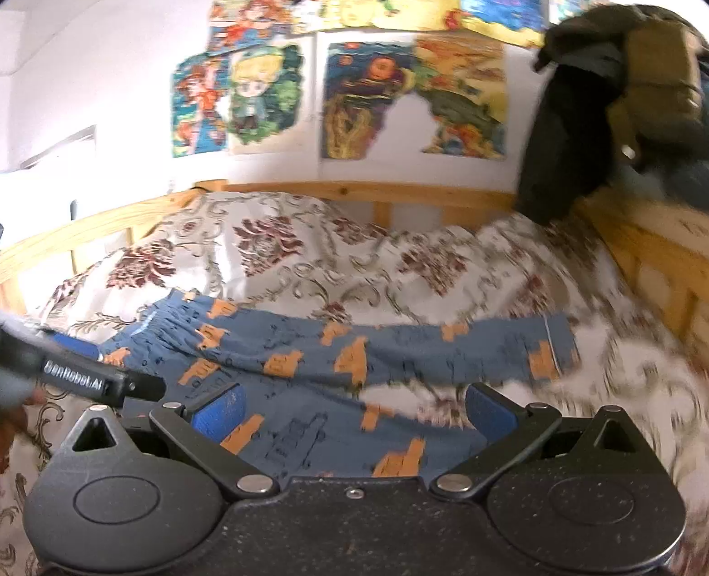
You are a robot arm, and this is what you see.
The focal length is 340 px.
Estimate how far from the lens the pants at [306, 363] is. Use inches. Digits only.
17.1

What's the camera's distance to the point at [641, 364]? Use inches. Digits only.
11.1

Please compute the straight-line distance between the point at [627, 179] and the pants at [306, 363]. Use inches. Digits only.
25.6

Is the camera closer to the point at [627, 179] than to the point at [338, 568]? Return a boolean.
false

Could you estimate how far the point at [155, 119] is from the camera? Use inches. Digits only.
38.1

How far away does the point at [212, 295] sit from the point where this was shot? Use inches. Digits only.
23.2

